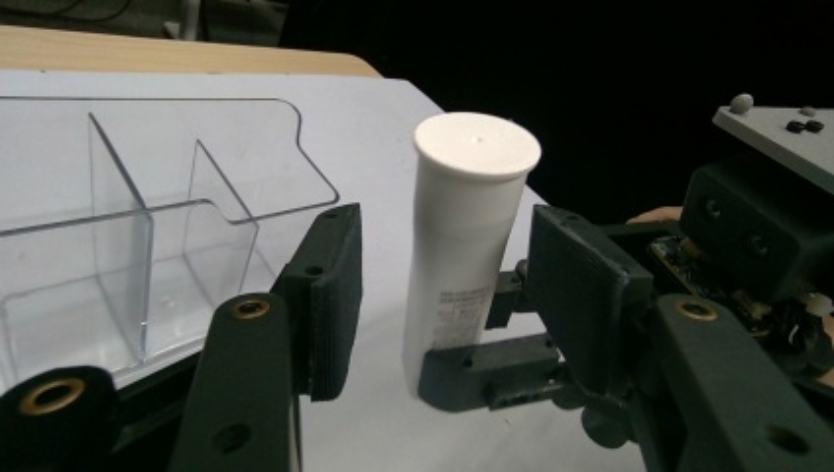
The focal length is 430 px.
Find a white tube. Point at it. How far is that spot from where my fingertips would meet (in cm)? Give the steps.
Where the fingertips would meet: at (455, 243), depth ≈ 11.2 cm
White tube: at (478, 152), depth ≈ 9.5 cm
Ahead = object depth − fingertip depth = 9.5 − 11.2 = -1.7 cm
Right of the fingertips ≈ 0.4 cm
Down from the fingertips ≈ -2.1 cm
Distance = √(ahead² + right² + down²) = √((-1.7)² + 0.4² + (-2.1)²) = 2.7 cm
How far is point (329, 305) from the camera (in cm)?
7.3
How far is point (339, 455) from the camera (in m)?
0.207
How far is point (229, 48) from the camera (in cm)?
47.3
